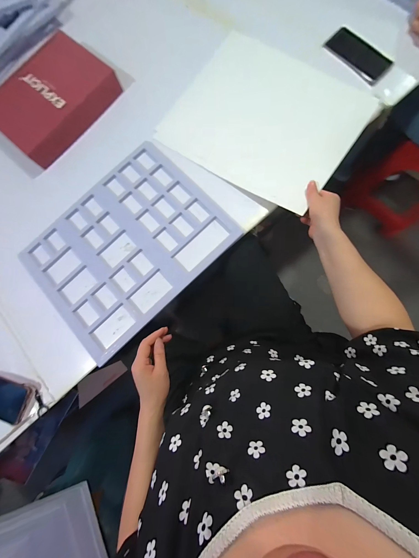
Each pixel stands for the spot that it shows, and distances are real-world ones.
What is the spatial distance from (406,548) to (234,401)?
152 millimetres

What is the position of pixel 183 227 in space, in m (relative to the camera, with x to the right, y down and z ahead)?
(-0.061, -0.120, 0.507)

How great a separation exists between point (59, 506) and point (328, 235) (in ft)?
2.933

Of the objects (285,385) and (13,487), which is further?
(13,487)

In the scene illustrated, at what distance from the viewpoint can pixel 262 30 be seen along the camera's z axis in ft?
1.924

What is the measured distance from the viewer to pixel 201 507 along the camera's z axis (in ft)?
0.595

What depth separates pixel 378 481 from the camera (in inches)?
5.75

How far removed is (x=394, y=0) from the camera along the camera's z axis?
56.8cm

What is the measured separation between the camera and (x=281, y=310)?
1.746 ft

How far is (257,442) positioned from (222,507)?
55 mm

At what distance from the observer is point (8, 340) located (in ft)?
1.647

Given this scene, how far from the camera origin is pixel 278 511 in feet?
0.510

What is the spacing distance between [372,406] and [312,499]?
0.089m

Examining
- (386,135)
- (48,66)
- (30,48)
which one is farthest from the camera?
(386,135)

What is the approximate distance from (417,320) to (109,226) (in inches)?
66.55

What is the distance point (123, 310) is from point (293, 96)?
0.721 meters

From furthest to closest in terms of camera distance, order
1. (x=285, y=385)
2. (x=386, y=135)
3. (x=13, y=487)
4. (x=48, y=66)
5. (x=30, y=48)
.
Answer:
(x=13, y=487) > (x=386, y=135) > (x=30, y=48) > (x=48, y=66) > (x=285, y=385)

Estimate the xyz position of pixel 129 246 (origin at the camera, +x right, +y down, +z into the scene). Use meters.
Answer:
(-0.190, -0.076, 0.515)

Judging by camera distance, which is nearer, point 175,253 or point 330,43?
point 175,253

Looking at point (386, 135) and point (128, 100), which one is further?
point (386, 135)

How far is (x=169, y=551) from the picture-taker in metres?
0.174

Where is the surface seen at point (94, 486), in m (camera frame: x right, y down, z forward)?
(-0.377, 0.680, 0.713)

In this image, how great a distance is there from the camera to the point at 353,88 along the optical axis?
1.762ft
